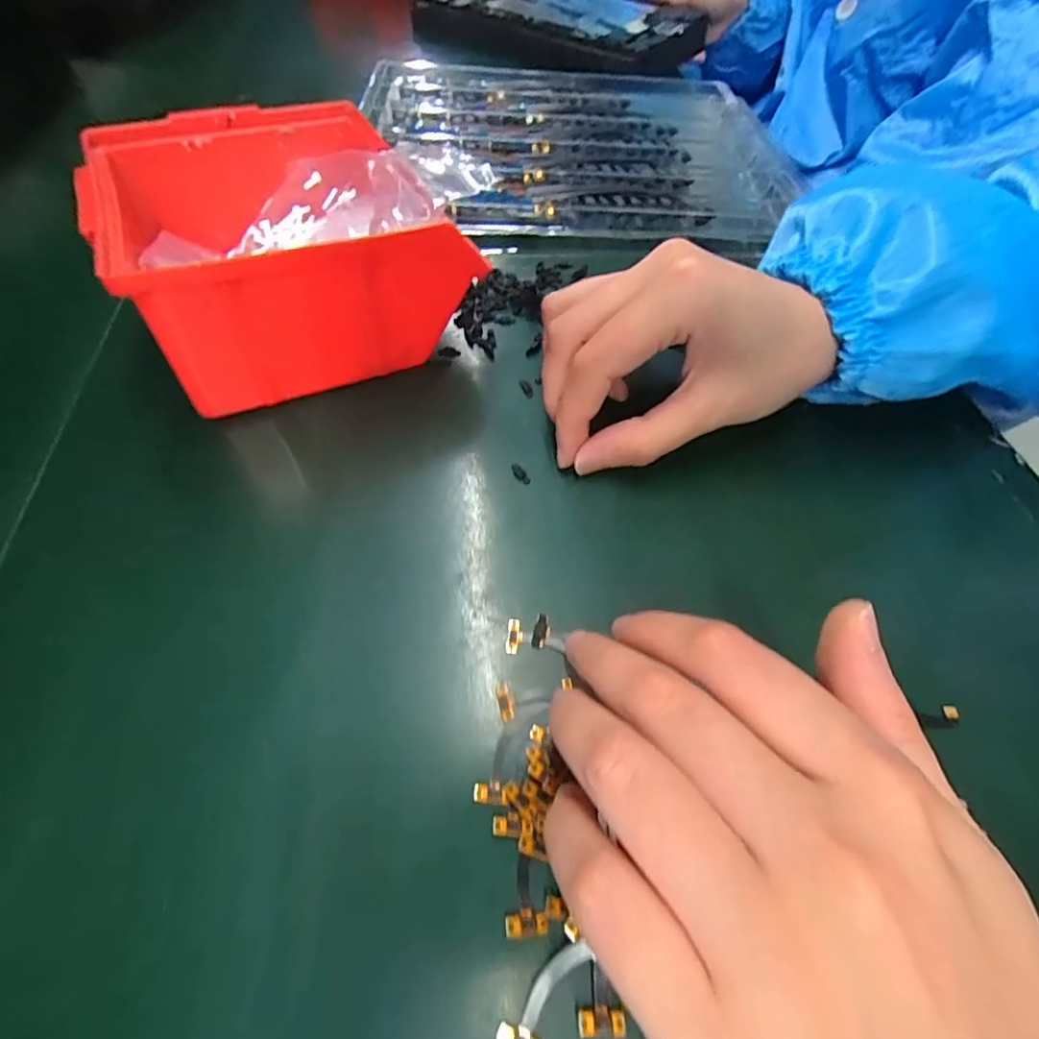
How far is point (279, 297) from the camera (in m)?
0.206
